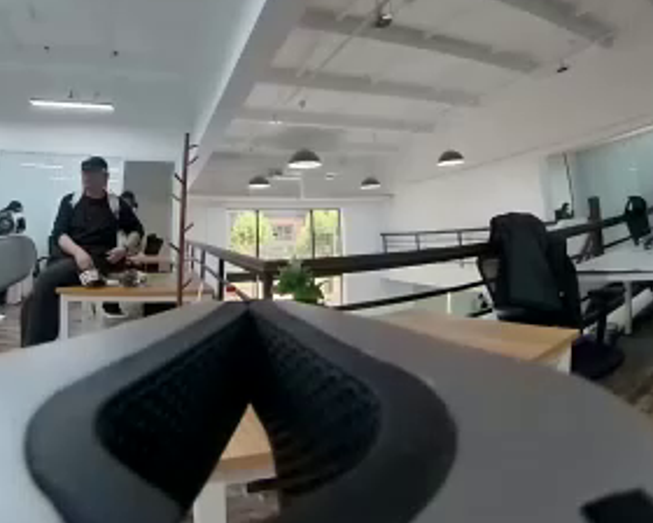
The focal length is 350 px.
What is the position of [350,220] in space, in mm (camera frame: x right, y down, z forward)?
(567, -906, 8222)

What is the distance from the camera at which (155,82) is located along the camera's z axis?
494.2cm

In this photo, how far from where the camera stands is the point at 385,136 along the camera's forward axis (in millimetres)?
7982

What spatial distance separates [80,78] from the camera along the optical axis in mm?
4329

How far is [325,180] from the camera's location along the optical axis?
26.433 feet

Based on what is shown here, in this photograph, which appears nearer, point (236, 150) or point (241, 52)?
point (241, 52)

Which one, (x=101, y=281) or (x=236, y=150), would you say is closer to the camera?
(x=101, y=281)

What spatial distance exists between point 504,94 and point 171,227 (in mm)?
6957

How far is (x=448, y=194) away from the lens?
7.60m

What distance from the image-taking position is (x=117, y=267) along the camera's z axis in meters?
2.43

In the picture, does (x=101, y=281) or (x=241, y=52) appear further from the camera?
(x=101, y=281)

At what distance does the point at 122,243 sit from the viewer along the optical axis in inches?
94.59

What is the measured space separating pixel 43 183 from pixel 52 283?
413.5 cm

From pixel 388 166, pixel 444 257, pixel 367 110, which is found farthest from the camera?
pixel 388 166

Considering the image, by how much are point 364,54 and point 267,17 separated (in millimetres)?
4081

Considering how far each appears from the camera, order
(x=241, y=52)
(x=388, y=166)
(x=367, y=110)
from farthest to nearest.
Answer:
(x=388, y=166), (x=367, y=110), (x=241, y=52)

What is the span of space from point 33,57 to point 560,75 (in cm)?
910.6

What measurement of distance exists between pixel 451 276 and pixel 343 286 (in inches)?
101.34

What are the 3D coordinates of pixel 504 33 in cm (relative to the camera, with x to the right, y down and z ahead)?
(287.8, -312.6, 443.7)

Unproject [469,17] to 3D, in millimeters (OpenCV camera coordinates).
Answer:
(2129, -3078, 3969)

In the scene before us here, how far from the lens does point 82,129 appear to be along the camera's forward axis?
182.90 inches

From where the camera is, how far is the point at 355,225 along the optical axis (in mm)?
8315

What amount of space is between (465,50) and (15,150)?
7.57 m
